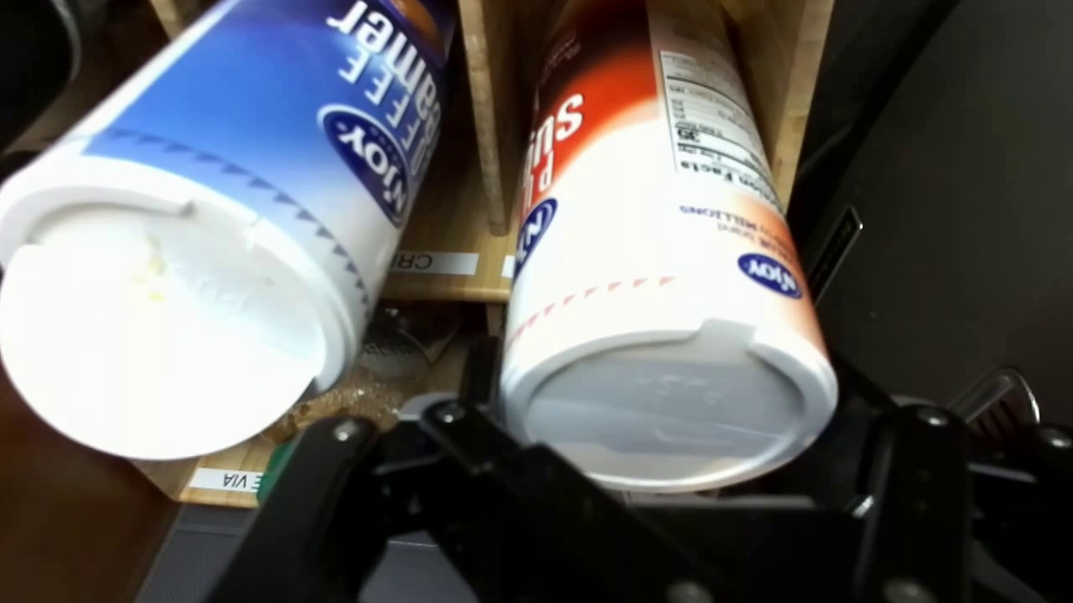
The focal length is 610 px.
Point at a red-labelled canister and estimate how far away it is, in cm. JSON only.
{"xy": [666, 242], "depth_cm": 12.6}
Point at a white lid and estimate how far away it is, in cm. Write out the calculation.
Position in the image: (666, 401)
Endpoints: (527, 437), (835, 381)
Span in pixels = sqrt((835 - 527)**2 + (437 - 381)**2) = 313 px
Real span ~ 6.6 cm
Depth = focal length * real span / span in pixels = 610 * 6.6 / 313 = 12.9 cm
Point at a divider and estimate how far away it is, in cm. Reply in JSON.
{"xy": [489, 126], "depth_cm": 21.2}
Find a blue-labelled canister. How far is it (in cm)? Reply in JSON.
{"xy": [242, 227], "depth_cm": 11.7}
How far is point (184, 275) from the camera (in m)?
0.125
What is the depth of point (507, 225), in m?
0.250
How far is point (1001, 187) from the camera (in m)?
0.180
